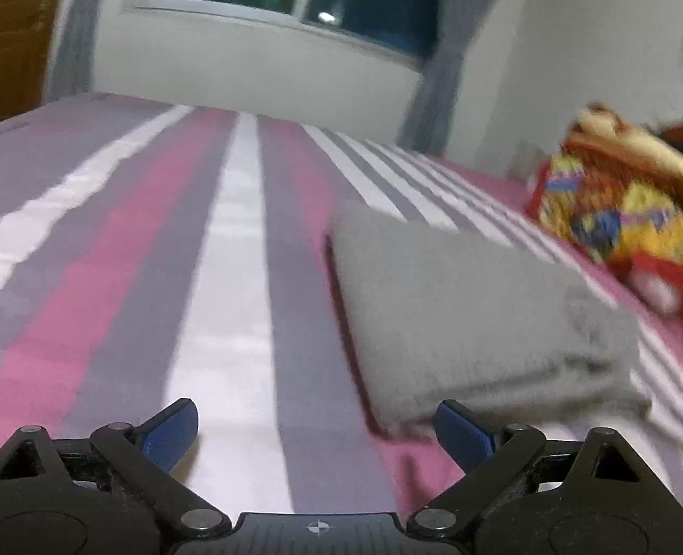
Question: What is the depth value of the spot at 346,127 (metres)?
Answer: 1.97 meters

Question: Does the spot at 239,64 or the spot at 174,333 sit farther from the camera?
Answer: The spot at 239,64

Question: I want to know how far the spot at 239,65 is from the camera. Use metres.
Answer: 1.68 meters

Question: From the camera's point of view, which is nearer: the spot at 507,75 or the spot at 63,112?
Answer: The spot at 63,112

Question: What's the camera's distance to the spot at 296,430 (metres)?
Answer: 0.18 meters

